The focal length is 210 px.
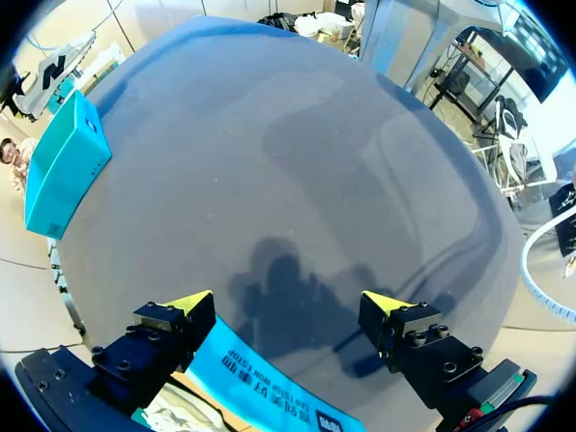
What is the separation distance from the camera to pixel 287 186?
31.9cm

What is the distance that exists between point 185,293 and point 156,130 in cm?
34.6

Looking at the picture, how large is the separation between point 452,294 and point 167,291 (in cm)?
50.3

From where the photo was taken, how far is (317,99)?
0.371 metres

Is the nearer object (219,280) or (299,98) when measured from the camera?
(219,280)

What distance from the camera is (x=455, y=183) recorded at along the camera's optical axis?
326 millimetres

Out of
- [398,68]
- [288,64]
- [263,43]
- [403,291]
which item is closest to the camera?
[403,291]

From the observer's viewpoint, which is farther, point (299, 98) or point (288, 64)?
point (288, 64)

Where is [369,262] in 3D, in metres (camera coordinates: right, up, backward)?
(0.124, -0.070, -0.288)

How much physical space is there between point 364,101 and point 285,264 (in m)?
0.369

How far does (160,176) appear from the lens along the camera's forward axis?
32.5cm

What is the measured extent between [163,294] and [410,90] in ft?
3.622

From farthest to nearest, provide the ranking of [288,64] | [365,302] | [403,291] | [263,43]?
[263,43]
[288,64]
[403,291]
[365,302]

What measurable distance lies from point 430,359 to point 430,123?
514 mm

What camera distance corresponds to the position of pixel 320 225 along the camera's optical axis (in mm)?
302

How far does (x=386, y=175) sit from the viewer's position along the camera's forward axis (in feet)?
1.068

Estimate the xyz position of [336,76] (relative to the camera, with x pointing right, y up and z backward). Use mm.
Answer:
(116, 330, -394)

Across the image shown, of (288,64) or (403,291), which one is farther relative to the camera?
(288,64)

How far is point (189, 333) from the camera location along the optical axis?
0.235 ft

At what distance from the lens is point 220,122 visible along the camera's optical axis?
1.165 feet

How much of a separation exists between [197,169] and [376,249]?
32.6 cm

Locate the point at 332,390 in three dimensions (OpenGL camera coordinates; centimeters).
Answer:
(7.2, -28.0, -23.2)

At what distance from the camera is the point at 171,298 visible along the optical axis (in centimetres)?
27.0
